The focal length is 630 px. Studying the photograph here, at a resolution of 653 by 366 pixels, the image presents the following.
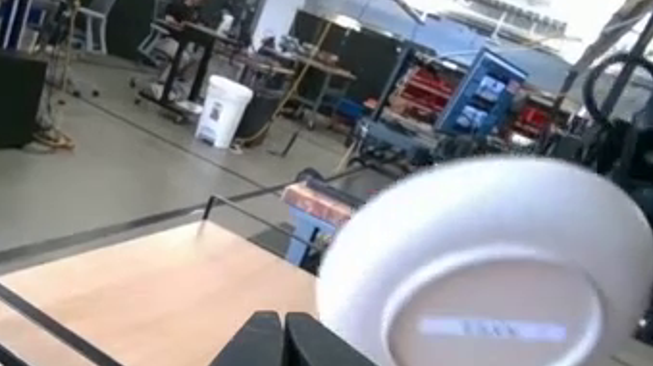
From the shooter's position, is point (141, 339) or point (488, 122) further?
point (488, 122)

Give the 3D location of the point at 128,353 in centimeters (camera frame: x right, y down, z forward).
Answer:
(-13.9, 11.9, 41.5)

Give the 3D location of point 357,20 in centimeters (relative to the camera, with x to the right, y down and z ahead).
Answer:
(21.8, -128.1, 515.0)

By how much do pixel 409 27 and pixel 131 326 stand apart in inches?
193.20

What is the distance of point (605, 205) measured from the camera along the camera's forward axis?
0.356 m

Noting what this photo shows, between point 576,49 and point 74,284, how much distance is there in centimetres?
502.0

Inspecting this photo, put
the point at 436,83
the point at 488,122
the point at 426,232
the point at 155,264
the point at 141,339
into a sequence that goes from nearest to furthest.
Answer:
the point at 426,232
the point at 141,339
the point at 155,264
the point at 488,122
the point at 436,83

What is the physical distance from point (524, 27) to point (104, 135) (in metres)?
3.312

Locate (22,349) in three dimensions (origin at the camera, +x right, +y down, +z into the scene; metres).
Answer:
(-0.194, 0.106, 0.368)

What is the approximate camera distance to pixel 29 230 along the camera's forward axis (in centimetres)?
278.6

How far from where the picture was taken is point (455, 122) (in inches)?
127.39

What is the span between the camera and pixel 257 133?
5.261 metres

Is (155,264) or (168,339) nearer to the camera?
(168,339)

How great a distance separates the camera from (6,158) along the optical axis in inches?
139.27

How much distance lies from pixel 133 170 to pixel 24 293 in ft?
13.359

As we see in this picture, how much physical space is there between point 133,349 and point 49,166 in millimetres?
3684

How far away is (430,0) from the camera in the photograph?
199.38 inches

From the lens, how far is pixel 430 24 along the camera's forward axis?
16.711 feet

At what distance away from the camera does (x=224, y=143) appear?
523.7 centimetres

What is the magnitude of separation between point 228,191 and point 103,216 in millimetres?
1301

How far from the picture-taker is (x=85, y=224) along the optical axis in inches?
123.15

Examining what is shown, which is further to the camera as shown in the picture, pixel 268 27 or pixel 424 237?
pixel 268 27

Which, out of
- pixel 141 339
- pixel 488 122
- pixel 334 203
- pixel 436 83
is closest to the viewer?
pixel 141 339
